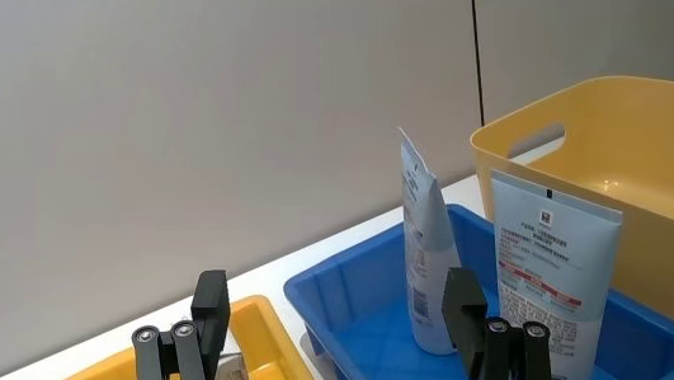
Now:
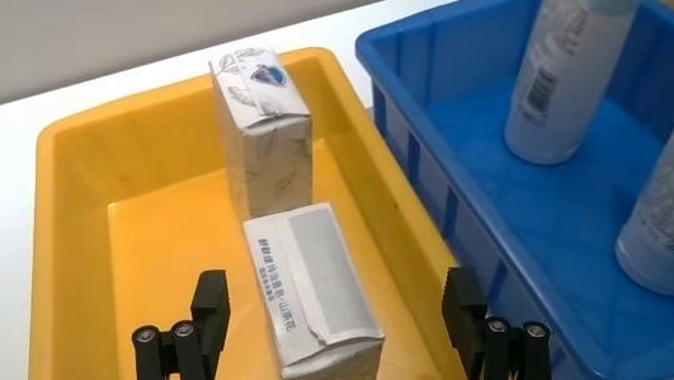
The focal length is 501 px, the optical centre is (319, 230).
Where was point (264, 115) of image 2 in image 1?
hidden
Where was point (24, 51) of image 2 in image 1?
[39, 328]
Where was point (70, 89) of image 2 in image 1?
[74, 351]
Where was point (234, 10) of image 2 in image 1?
[200, 271]
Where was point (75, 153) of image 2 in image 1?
out of view
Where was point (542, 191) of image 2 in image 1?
[448, 376]
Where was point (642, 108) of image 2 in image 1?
hidden
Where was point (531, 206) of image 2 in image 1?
out of view
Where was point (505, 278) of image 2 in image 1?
out of view
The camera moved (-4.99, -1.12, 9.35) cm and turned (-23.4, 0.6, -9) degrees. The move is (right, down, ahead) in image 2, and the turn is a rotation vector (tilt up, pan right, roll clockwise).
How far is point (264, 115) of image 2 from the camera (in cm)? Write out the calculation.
Match in image 1: hidden, so can't triangulate
Depth by eye ≈ 19.0 cm
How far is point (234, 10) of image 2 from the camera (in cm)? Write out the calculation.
Match in image 1: (200, 271)
Lens distortion: small
With the camera's turn undone = (200, 271) rotated by (23.4, -0.6, 9) degrees = (199, 39)
Disparity in x = 199 − 234 = -35 px
Pixels from centre = 199 − 319 = -120 px
Depth = (focal length × move right − pixels from centre × move ahead) ÷ disparity = (501 × (-4.99) − (-120) × 9.35) ÷ (-35) = (-2499.99 − (-1122)) ÷ (-35) = -1377.99 ÷ (-35) = 39.4 cm
